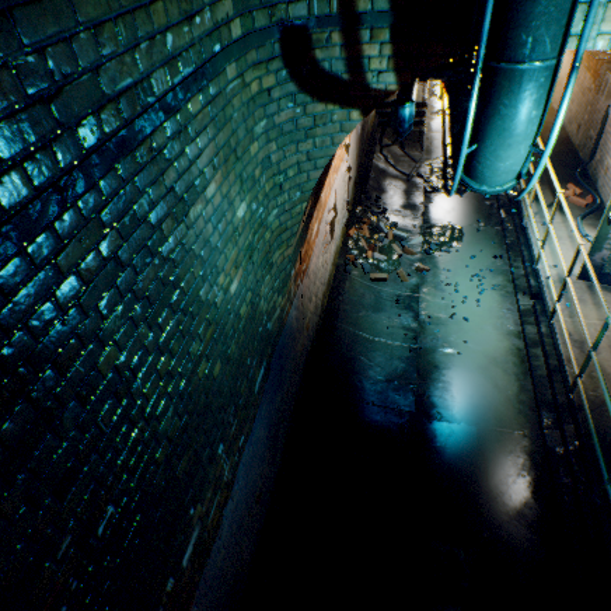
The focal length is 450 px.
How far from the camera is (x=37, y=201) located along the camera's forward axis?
53.2 inches

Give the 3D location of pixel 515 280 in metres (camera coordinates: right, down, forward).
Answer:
(3.78, -0.44, 8.16)

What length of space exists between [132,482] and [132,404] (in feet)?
1.24

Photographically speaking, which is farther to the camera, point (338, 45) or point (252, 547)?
point (252, 547)

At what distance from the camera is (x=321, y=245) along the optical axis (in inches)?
244

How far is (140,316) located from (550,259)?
6.96 metres

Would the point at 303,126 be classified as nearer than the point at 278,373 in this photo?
Yes

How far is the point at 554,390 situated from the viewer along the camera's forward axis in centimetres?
625

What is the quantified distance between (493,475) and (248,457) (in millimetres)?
3526

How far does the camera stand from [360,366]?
22.3 ft

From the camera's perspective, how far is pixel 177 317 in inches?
92.0

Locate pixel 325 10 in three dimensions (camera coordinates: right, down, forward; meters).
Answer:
(0.14, -2.00, 3.01)

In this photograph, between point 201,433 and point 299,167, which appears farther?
point 299,167

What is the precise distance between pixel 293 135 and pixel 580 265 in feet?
18.5

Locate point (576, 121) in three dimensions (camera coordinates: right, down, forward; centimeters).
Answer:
(595, -405, 988)

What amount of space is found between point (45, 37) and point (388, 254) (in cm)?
776

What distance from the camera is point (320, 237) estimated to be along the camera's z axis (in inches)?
237

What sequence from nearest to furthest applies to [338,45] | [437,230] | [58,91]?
[58,91], [338,45], [437,230]

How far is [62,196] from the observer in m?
1.45

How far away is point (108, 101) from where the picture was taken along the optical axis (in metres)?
1.66

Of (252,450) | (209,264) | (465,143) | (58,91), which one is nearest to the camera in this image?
(58,91)

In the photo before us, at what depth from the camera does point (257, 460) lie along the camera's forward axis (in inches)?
160

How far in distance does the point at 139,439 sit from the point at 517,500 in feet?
16.5
